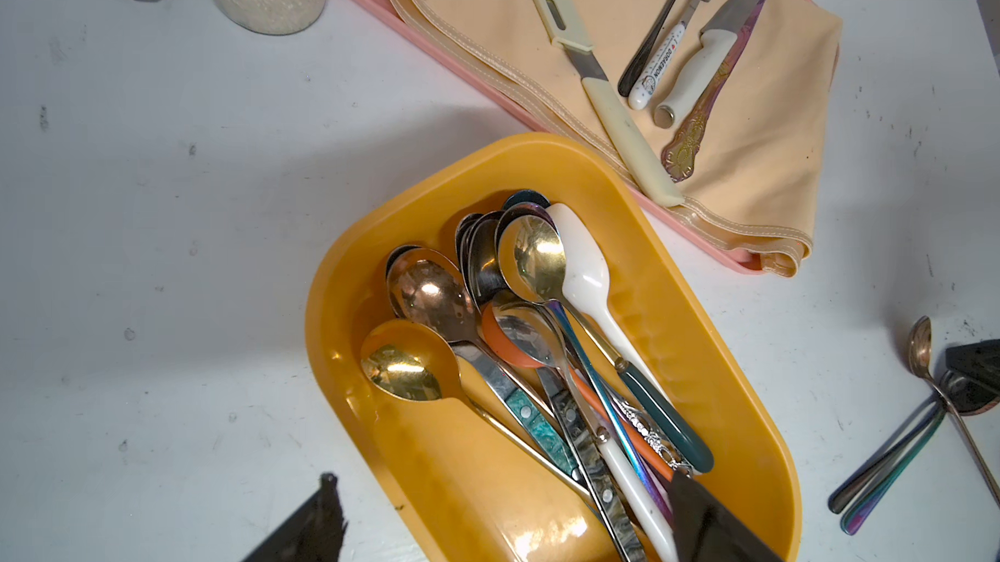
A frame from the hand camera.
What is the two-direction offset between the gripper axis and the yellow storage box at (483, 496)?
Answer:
left by 1.3cm and down by 10.5cm
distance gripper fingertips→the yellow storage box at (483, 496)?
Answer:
about 12.9cm
